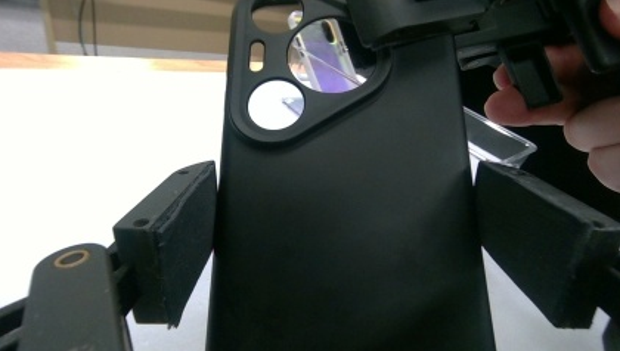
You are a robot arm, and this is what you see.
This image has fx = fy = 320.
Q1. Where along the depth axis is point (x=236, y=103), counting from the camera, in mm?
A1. Roughly 96mm from the viewpoint.

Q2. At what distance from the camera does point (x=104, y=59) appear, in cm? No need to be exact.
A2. Roughly 43cm.

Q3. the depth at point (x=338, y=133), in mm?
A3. Roughly 92mm.

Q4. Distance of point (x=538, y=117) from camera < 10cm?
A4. Nope.

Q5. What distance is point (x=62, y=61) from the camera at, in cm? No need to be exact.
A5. I'd estimate 40cm.

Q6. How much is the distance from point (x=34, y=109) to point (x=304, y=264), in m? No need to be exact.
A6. Looks like 0.30m.

